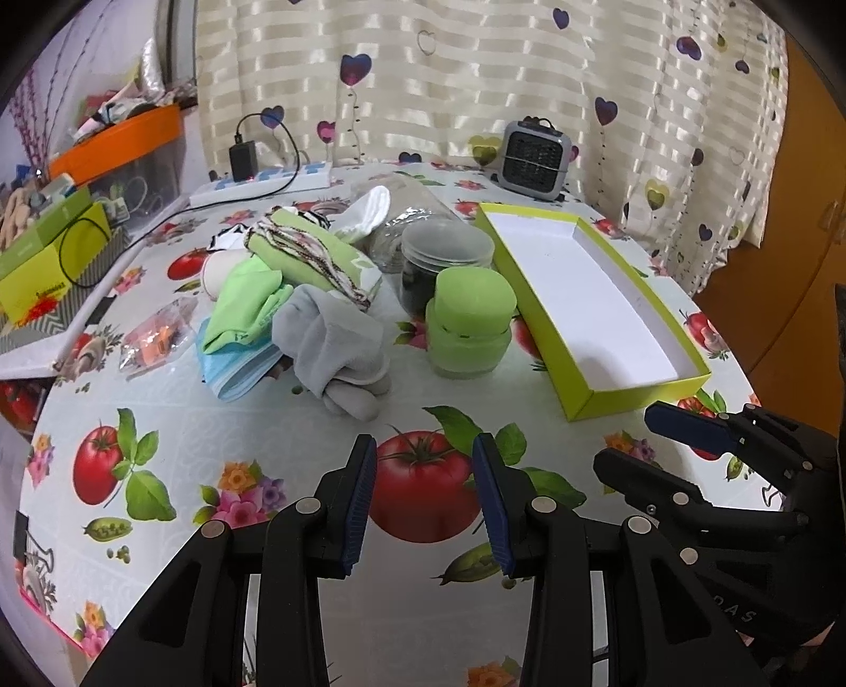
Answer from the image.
<question>Of the two ends of the x-interval covering the plastic packet at (163, 337) and the green-lidded jar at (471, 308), which, right or left, is set by the green-lidded jar?</question>
<answer>Right.</answer>
<question>If the plastic packet at (163, 337) were shoved straight away from the green-lidded jar, which way would it slide in the camera's view, left or right?</question>
<answer>Left.</answer>
<question>If the image is split into two equal columns numbered 0 and 1 from the right, which holds the green cloth at (254, 291), column 0 or column 1?</question>
<answer>Column 1.</answer>
